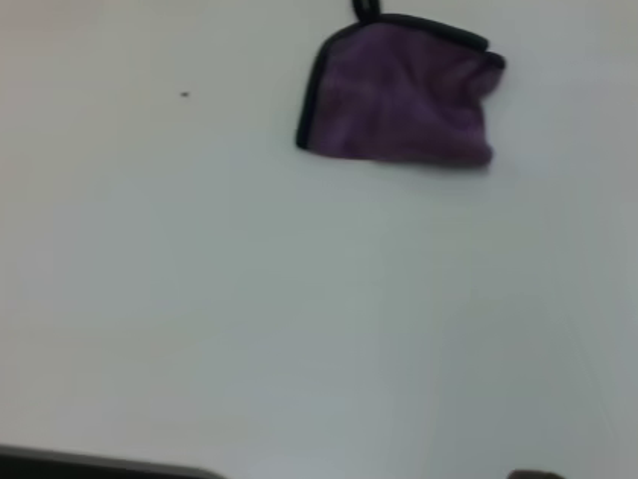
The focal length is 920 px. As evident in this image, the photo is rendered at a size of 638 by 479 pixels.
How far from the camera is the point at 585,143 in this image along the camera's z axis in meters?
0.567

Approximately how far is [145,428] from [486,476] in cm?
17.9

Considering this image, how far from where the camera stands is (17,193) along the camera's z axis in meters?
0.564

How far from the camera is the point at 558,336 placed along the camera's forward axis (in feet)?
1.645

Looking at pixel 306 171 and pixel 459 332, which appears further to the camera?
pixel 306 171

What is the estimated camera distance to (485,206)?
0.547 metres

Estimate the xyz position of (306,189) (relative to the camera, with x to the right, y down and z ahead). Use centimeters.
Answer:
(-0.8, -3.0, 55.8)

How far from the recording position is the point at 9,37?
63.0 cm

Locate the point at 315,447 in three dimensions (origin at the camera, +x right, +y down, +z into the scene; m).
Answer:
(-0.002, 0.108, 0.474)

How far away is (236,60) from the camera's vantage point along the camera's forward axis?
612 millimetres

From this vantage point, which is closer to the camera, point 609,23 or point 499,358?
point 499,358

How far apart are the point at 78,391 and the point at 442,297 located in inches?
8.09

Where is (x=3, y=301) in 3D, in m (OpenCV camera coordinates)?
(-0.177, 0.035, 0.526)

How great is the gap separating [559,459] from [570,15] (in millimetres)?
306

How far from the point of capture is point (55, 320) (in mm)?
519

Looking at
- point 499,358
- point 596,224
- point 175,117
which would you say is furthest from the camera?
point 175,117

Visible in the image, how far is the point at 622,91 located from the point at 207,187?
266 millimetres

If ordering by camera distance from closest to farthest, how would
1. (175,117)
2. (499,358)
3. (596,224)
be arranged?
(499,358) → (596,224) → (175,117)

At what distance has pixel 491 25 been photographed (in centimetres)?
61.9

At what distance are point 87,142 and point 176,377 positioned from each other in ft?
0.568

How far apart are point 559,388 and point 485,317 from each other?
0.056 meters

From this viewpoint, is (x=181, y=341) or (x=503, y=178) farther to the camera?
(x=503, y=178)

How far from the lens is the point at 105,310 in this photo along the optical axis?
1.709 feet
